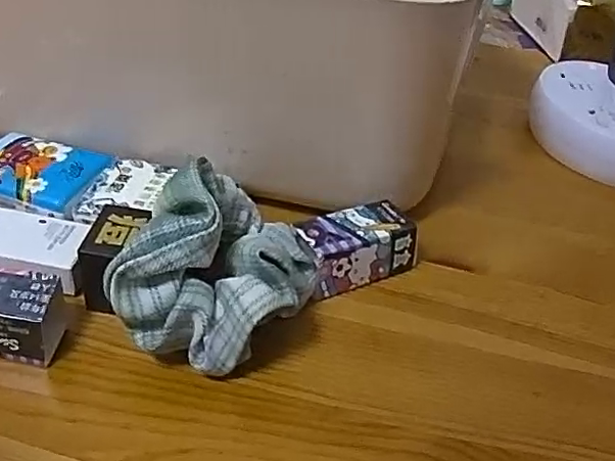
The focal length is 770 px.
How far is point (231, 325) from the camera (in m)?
0.26
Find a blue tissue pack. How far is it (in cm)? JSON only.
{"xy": [33, 173], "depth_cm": 32.7}
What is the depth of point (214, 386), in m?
0.28
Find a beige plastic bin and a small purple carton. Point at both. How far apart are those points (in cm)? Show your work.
Beige plastic bin: pixel (202, 56), depth ≈ 30.0 cm
Small purple carton: pixel (360, 244), depth ≈ 31.1 cm
Gap across the image ≈ 10.1 cm
Depth gap = 31.1 − 30.0 = 1.1 cm
Straight-line distance = √(gap across the image² + depth gap²) = √(10.1² + 1.1²) = 10.2 cm
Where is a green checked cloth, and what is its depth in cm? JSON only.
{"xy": [202, 281], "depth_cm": 26.8}
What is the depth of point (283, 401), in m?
0.28
